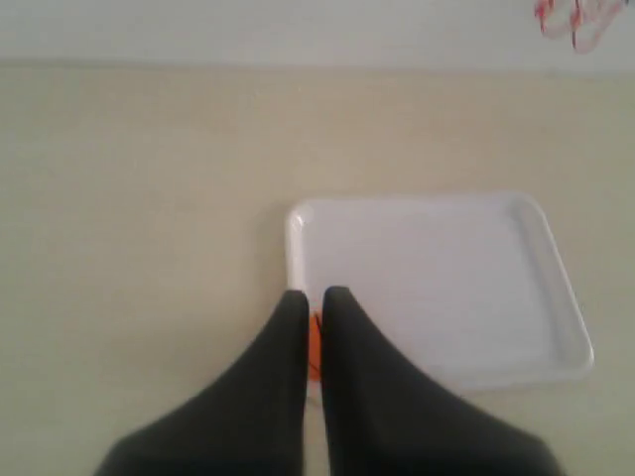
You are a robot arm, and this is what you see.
The side of the gripper that the white tray located at [437, 288] is on is the right.
Moving straight along its axis, the tool tip reaches the level of the white tray located at [437, 288] after 0.31 m.
